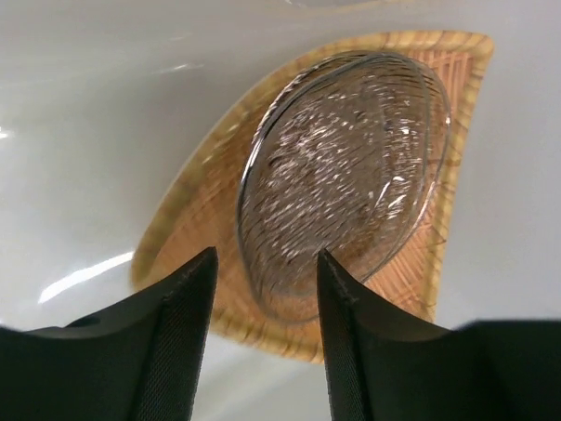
Seen from the camera, the tan plate located at x=461, y=115 lies at a depth of twenty-four centimetres.
Along the optical axis, the speckled plate located at x=345, y=171 is offset behind the point at x=375, y=322 by fourteen centimetres.
The estimated depth of the point at x=533, y=22 from the camera is thirty-one centimetres.
In the depth comparison of the point at x=52, y=107 and the point at x=264, y=46, the closer one is the point at x=52, y=107.
From the lens, the point at x=97, y=49 is about fifteen centimetres away.
Measured from the camera, the point at x=330, y=189 is twenty-one centimetres away.
